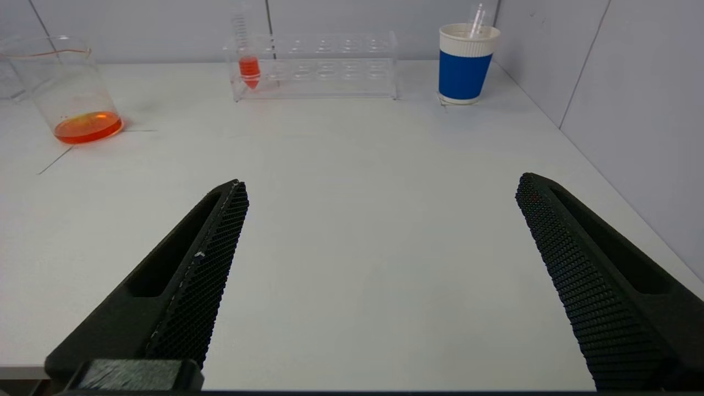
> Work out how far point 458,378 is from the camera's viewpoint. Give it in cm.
Point 458,378 sits about 20.9 centimetres away.
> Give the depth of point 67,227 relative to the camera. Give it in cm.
31.4 centimetres from the camera.
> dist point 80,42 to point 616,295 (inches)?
I get 21.4 inches.
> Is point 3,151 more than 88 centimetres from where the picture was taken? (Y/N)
N
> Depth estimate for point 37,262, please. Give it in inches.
The depth is 11.1 inches.
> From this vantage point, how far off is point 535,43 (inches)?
Its depth is about 19.6 inches.
